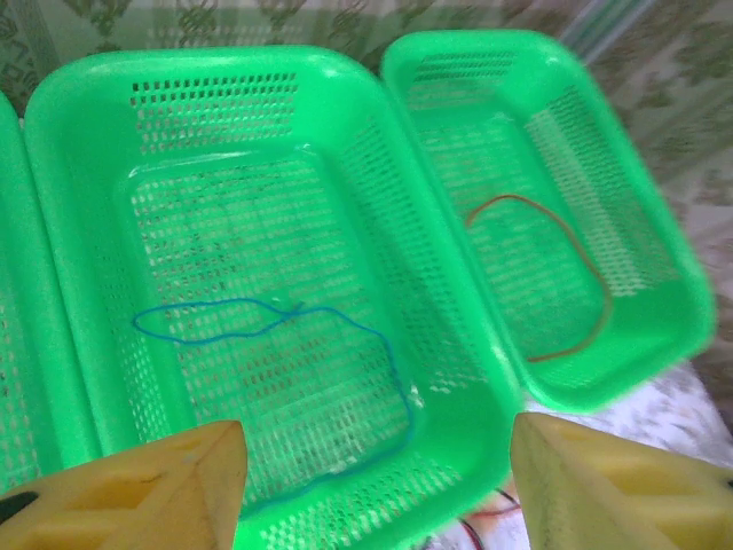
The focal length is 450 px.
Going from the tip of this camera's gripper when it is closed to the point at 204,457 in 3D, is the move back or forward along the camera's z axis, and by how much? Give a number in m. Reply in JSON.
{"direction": "back", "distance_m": 0.019}

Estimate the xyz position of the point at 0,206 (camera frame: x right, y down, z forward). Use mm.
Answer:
(-220, -41, 263)

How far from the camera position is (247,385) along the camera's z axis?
0.355 meters

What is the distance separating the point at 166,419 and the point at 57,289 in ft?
0.399

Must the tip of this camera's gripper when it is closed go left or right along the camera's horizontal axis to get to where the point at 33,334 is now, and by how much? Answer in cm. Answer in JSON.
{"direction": "left", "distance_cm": 18.7}

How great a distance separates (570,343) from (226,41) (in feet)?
1.496

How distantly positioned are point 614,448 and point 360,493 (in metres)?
0.290

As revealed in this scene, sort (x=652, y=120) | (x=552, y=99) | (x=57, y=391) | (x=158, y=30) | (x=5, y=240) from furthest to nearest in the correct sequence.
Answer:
(x=652, y=120) → (x=552, y=99) → (x=158, y=30) → (x=5, y=240) → (x=57, y=391)

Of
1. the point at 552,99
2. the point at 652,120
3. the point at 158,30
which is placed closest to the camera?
the point at 158,30

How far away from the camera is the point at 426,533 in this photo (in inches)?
10.63

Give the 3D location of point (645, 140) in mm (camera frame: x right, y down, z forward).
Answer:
(358, -176, 576)

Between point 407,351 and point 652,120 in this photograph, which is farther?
point 652,120

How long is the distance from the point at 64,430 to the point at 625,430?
0.502 meters

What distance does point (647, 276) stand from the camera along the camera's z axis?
48.2cm

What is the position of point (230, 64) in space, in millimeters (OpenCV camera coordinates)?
(-109, -165, 346)

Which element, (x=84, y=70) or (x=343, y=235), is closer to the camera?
(x=84, y=70)

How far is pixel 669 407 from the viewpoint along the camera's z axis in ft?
1.652

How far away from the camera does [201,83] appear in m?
0.346

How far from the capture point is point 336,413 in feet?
1.220

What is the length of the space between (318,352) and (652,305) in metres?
0.360

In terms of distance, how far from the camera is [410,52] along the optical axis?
419mm

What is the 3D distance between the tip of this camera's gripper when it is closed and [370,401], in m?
0.300

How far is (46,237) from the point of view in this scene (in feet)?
0.838

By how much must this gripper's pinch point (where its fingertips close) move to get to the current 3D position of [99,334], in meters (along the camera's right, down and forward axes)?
(-0.157, -0.001, 0.159)

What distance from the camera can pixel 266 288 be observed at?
38.7 centimetres

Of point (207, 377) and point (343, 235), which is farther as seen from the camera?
point (343, 235)

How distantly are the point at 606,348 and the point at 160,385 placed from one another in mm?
414
